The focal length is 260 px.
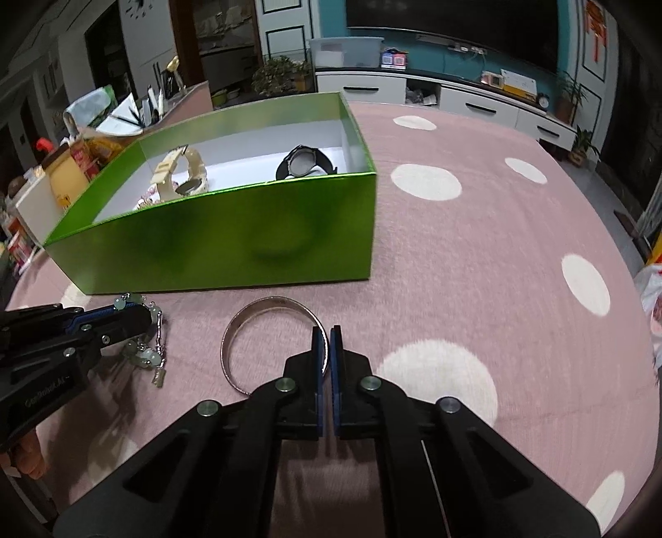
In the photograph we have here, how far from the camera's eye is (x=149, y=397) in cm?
11.3

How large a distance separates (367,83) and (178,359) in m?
1.784

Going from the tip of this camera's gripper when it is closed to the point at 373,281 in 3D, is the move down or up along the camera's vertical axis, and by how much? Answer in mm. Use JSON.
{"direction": "up", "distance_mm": 28}

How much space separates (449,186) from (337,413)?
0.233m

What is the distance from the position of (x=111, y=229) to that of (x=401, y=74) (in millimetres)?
1765

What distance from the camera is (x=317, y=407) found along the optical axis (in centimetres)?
7.4

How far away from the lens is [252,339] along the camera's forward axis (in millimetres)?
138

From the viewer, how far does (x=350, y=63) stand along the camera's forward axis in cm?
127.3

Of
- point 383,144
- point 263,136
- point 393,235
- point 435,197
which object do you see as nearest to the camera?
point 393,235

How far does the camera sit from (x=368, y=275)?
0.510ft

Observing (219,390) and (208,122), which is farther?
(208,122)

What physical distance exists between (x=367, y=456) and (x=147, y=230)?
16.3 cm

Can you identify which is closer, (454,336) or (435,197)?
(454,336)

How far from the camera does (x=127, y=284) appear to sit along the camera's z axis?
0.505 ft

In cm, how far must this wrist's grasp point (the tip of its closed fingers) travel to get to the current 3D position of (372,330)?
2.5

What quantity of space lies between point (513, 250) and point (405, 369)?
5.39 inches

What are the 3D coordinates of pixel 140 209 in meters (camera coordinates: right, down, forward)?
(-0.099, -0.031, 0.106)

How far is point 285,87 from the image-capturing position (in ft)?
5.071

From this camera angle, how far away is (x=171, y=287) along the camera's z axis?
15.7 cm

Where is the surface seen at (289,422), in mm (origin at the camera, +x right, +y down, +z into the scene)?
(-11, 46, 66)

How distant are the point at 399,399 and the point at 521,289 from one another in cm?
14.0

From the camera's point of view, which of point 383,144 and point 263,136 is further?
point 383,144

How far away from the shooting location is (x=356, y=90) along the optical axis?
1394 mm

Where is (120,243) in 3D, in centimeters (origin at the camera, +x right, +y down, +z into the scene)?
(-13.0, -1.6, 12.0)

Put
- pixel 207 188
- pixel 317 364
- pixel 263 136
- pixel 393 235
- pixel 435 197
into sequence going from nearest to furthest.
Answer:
1. pixel 317 364
2. pixel 393 235
3. pixel 435 197
4. pixel 207 188
5. pixel 263 136

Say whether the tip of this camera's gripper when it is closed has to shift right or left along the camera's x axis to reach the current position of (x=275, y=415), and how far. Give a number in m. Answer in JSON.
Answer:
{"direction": "left", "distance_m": 0.017}

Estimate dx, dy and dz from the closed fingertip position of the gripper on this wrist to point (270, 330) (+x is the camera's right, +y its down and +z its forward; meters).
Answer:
(-0.034, -0.001, 0.012)
